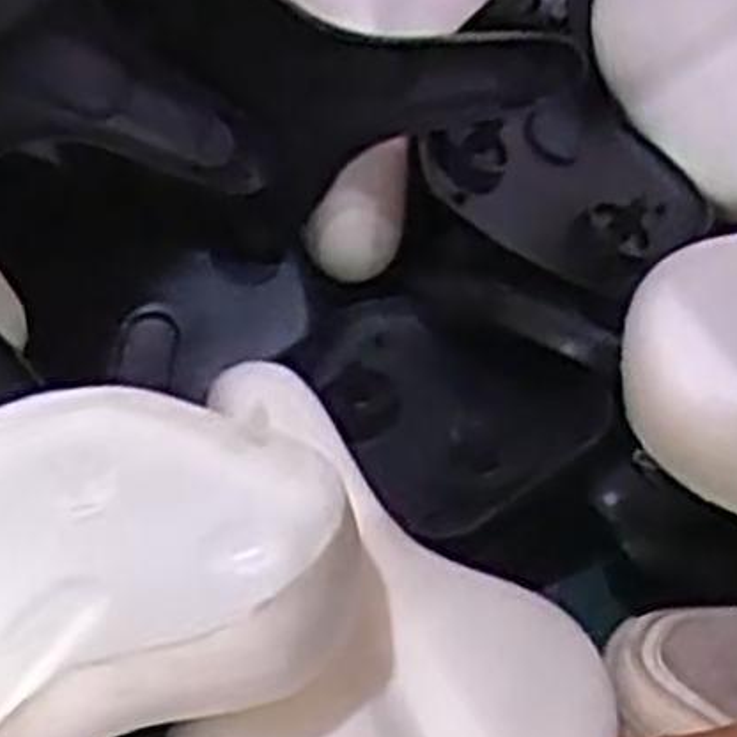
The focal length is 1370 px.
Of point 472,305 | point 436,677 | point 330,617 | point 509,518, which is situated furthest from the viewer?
point 472,305

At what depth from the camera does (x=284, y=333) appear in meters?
0.734

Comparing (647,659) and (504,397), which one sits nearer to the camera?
(647,659)

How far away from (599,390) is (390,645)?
163mm

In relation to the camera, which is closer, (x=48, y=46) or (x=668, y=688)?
(x=668, y=688)

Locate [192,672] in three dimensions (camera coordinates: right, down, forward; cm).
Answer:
(-6.3, 10.8, 48.4)

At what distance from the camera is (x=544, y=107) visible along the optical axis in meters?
0.698

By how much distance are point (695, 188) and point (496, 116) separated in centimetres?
12.3

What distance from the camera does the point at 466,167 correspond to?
0.699 m

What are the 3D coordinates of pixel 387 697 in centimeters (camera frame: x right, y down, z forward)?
(0.7, 13.3, 55.7)

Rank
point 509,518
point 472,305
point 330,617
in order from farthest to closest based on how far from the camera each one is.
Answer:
point 472,305 → point 509,518 → point 330,617

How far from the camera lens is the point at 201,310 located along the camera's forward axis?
74.0 centimetres

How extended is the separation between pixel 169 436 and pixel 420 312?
178 millimetres

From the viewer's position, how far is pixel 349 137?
0.707 meters

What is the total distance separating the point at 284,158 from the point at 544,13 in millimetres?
194

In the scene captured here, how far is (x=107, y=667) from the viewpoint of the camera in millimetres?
476

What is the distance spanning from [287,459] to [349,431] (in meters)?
0.146

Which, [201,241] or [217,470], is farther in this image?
[201,241]

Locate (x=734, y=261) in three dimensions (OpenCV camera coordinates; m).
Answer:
(0.168, -0.049, 0.638)

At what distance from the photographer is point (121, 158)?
0.705 metres

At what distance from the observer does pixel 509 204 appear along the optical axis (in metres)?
0.711

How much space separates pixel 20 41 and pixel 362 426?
0.255m

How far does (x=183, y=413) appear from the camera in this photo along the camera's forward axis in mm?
610
